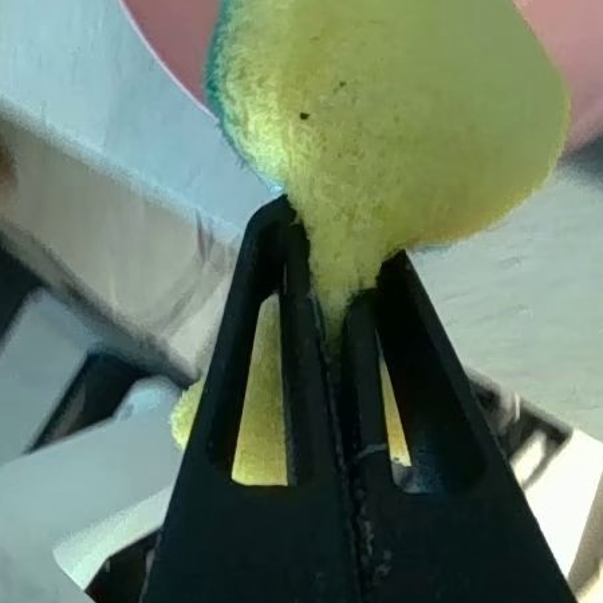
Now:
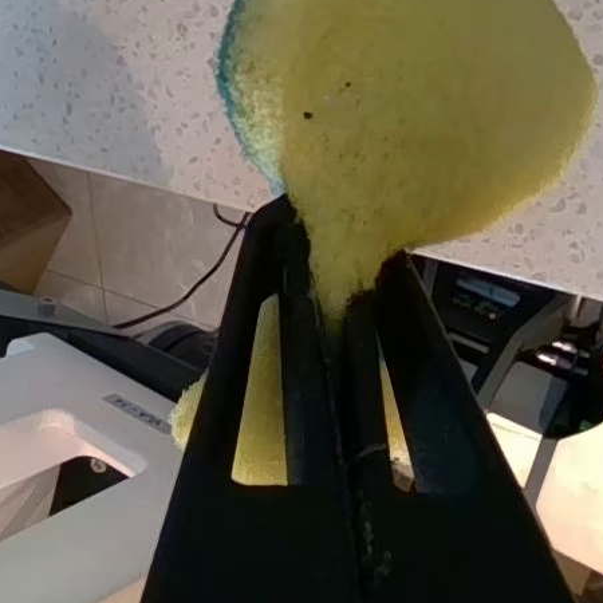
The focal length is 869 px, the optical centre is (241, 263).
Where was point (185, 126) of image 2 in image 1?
[456, 299]
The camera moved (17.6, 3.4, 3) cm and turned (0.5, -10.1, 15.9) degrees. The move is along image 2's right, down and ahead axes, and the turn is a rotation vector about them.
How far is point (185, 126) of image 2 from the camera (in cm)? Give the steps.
In image 1: (456, 299)
Lens distortion: small
With the camera's turn undone = (456, 299) rotated by (-0.5, 10.1, -15.9) degrees = (629, 223)
Disparity in x = 629 − 185 = 444 px
Pixels from centre = 629 − 241 = 388 px
Depth = (focal length × move right − pixels from centre × move ahead) ÷ disparity = (869 × 17.6 − 388 × 3) ÷ 444 = (15294.4 − 1164) ÷ 444 = 14130.4 ÷ 444 = 31.8 cm
